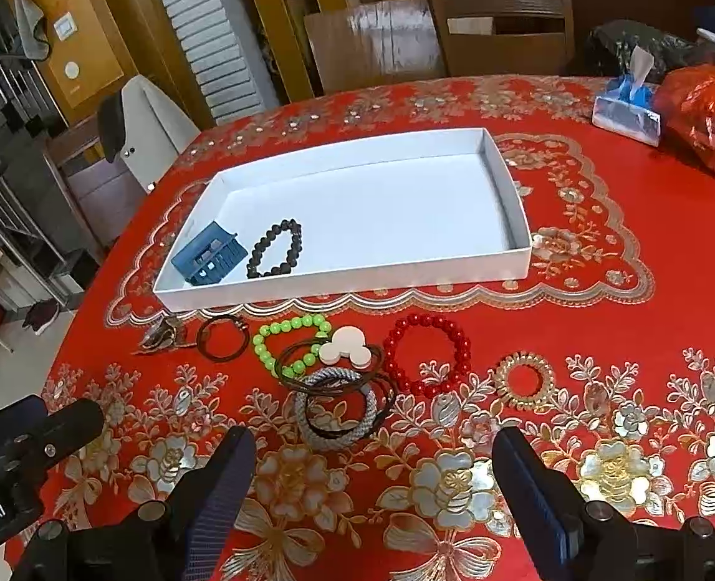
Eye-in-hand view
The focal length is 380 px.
Work out which of the spot at pixel 644,148 and the spot at pixel 155,459 is closer to the camera.
A: the spot at pixel 644,148
B: the spot at pixel 155,459
Answer: B
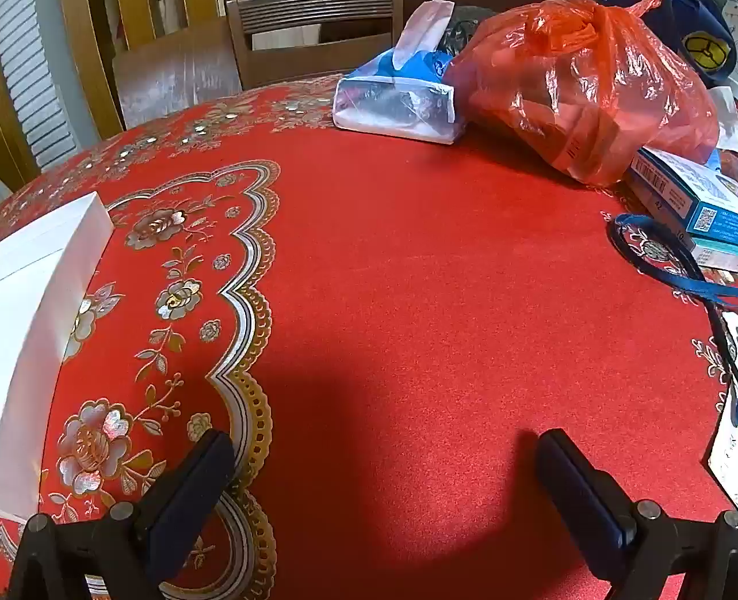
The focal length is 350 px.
Work out which of the spot at pixel 640,107 and the spot at pixel 254,384 is closer to the camera.
A: the spot at pixel 254,384
B: the spot at pixel 640,107
Answer: A
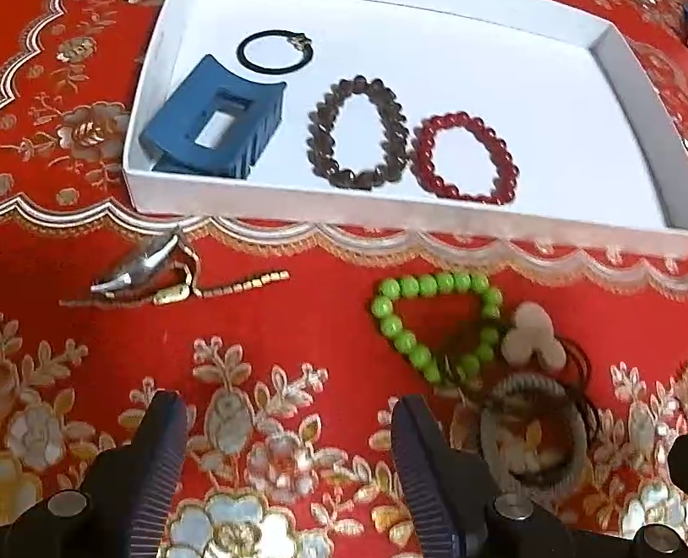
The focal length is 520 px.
Work out which of the spot at pixel 563,304 and the spot at pixel 232,23 is closer to the camera.
A: the spot at pixel 563,304
B: the spot at pixel 232,23
Answer: A
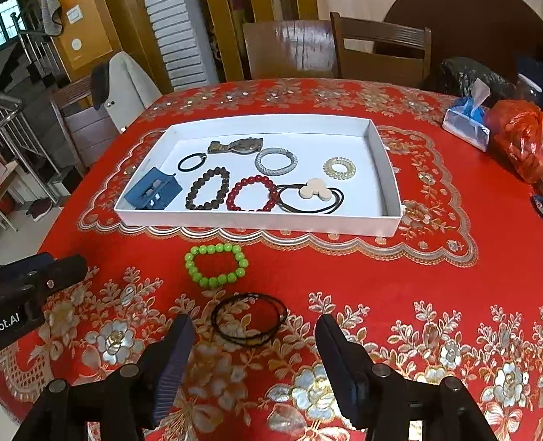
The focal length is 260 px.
Work out which of the spot at pixel 144,58 and the spot at pixel 286,231 is closer to the camera.
A: the spot at pixel 286,231
B: the spot at pixel 144,58
Answer: A
